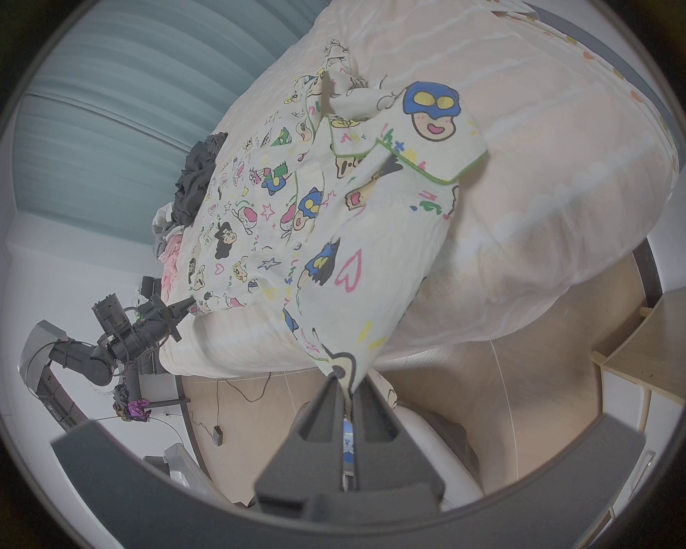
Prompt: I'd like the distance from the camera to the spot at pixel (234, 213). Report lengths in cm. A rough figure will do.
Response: 28cm.

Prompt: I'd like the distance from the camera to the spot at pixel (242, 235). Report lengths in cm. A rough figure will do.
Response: 26cm.

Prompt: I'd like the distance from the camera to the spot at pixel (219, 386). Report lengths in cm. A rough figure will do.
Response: 109cm.

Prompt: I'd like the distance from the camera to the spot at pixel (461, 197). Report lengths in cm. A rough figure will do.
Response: 12cm.

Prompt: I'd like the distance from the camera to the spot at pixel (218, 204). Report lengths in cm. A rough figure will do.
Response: 37cm.

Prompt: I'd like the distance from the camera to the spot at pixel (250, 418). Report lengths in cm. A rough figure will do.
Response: 86cm.

